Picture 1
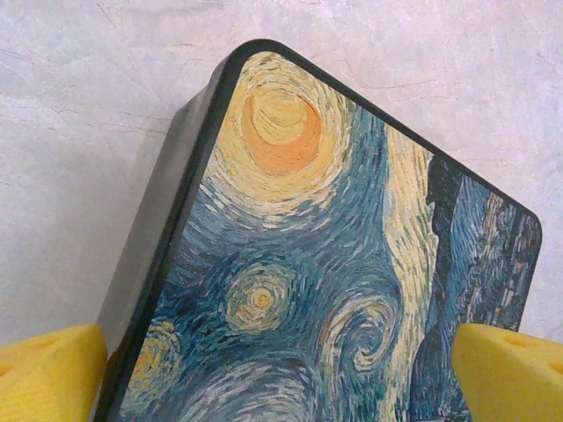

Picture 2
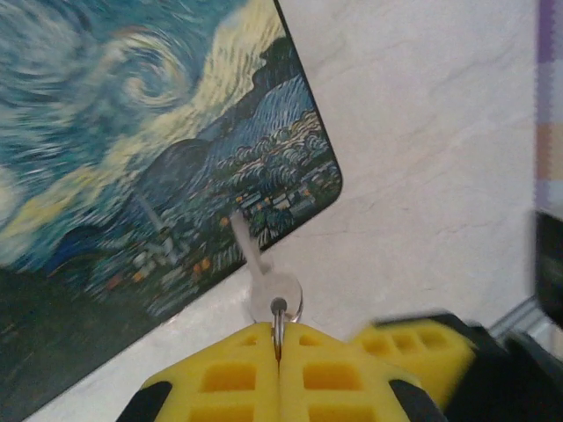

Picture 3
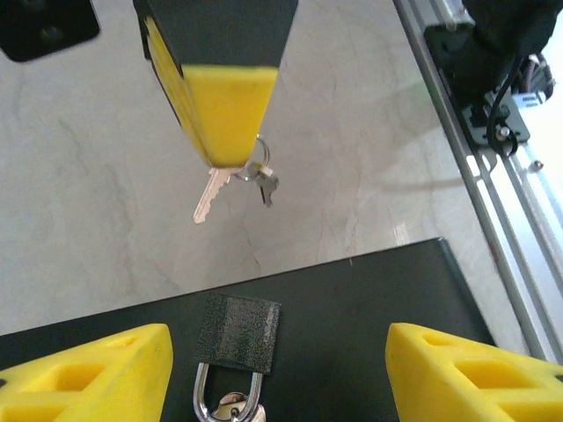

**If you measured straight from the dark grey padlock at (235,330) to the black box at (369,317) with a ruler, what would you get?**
5.9 cm

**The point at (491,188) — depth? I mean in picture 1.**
14.8 cm

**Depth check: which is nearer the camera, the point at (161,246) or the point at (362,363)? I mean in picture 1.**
the point at (161,246)

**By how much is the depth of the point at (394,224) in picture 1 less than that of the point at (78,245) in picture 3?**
22.9 cm

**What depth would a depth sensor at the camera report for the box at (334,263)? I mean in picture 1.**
11.2 cm

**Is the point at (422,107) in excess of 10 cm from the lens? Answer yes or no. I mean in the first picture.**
yes

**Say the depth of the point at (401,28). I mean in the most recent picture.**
48.2 cm

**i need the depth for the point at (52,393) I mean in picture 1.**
7.3 cm

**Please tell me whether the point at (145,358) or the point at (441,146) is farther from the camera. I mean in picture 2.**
the point at (441,146)

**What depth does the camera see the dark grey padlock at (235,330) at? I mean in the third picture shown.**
14.2 cm

